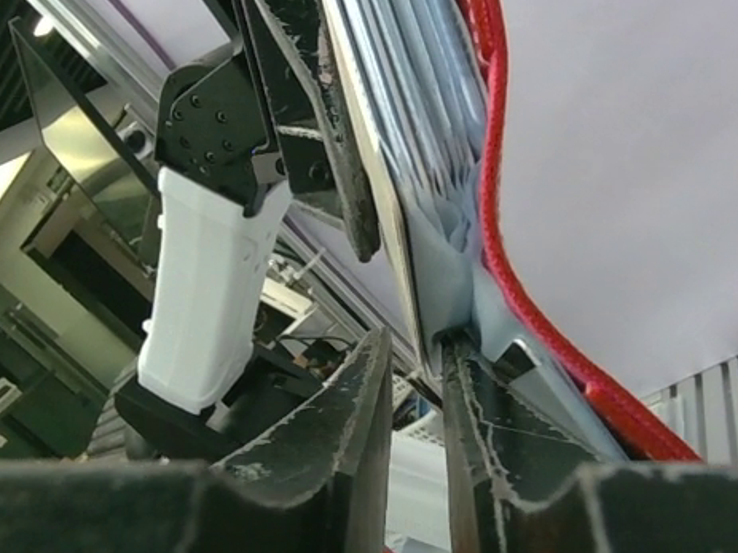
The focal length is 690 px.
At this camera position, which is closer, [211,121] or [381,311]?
[211,121]

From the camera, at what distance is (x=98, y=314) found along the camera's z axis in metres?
4.833

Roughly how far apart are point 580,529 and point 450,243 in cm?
9.2

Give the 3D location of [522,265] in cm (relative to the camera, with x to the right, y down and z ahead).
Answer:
(15.9, -1.2, 70.2)

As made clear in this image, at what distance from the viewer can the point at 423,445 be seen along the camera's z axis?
45.9cm

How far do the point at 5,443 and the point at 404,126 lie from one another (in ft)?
16.881

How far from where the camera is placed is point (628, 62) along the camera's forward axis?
1.828 feet

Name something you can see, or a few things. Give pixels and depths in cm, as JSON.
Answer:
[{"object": "red cover", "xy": [494, 123], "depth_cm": 12.1}]

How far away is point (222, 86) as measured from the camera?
0.306 metres

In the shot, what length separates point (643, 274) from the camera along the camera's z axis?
657 mm

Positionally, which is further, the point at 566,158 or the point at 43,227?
the point at 43,227

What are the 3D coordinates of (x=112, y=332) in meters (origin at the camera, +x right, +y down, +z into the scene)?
(-1.740, 0.379, 4.862)

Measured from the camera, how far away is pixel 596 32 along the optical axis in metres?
0.553

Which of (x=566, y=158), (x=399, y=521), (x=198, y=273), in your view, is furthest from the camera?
(x=566, y=158)

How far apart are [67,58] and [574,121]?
0.517m

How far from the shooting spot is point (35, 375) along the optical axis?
15.441 ft

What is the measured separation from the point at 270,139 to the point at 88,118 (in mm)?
366

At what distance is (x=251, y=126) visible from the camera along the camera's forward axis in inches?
12.27
